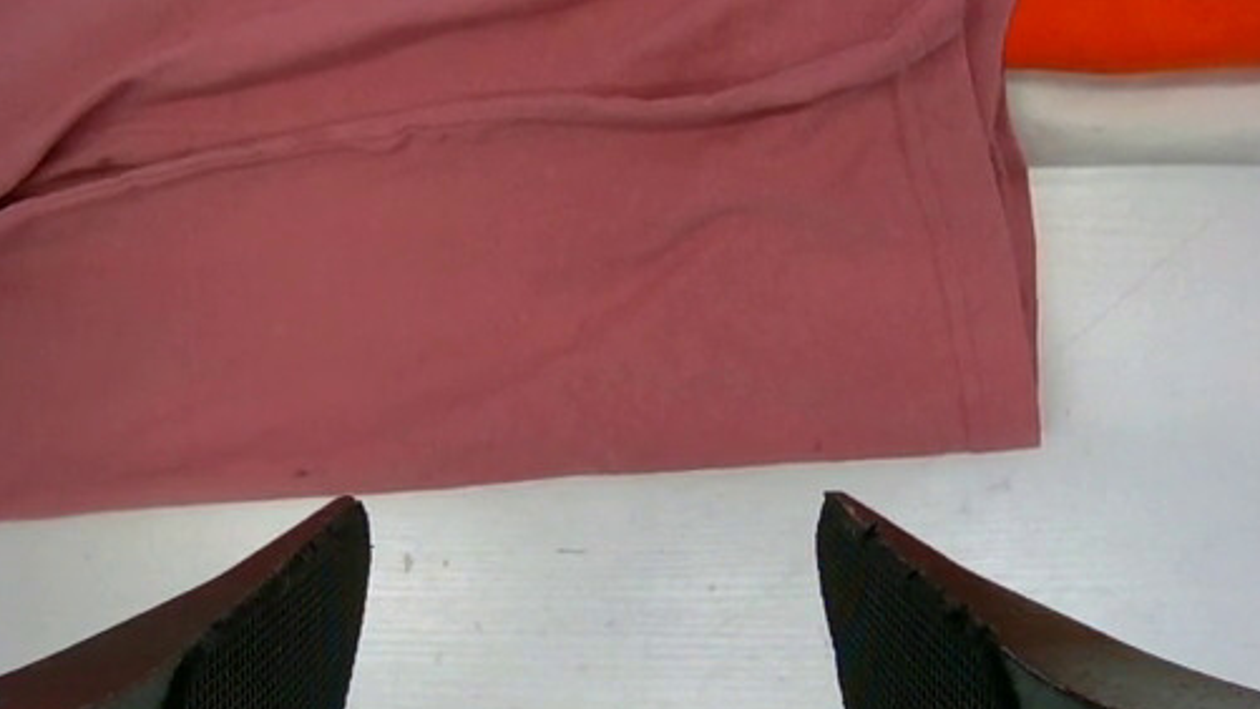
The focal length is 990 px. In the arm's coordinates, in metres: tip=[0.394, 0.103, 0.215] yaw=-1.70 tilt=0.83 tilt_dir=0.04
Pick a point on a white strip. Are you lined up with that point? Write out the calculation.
White strip: at (1188, 116)
Going straight down, the gripper lands at: (704, 392)
Gap right in the image ≈ 0.146 m
Gap up in the image ≈ 0.087 m
Image right, in the arm's axes = (cos(yaw), sin(yaw)) = (cos(-1.70), sin(-1.70)) = (-0.129, -0.992)
Image up, in the arm's axes = (-sin(yaw), cos(yaw)) = (0.992, -0.129)
Move = gap right × image right + gap up × image up = 0.146 × (-0.129, -0.992) + 0.087 × (0.992, -0.129) = (0.067, -0.156) m
Goal = tip + move = (0.394, 0.103) + (0.067, -0.156) = (0.461, -0.053) m
Distance to move = √(0.067² + (-0.156)²) = 0.170 m
Lined up (within 0.02 m)? 0.170 ≥ 0.02, so no
